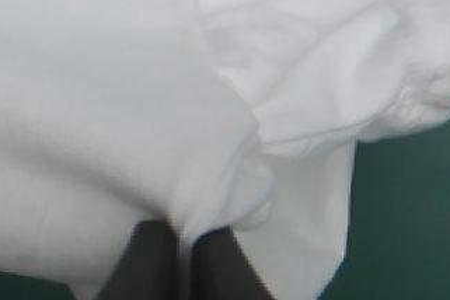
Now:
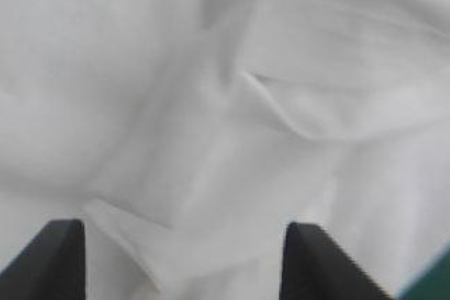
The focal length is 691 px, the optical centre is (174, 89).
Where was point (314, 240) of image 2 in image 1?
on the gripper
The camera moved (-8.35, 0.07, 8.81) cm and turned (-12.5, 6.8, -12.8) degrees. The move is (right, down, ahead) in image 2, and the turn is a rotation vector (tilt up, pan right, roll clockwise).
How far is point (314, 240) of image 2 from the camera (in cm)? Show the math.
Same point in image 1: it moves with the camera, so can't triangulate
Depth: about 11.0 cm
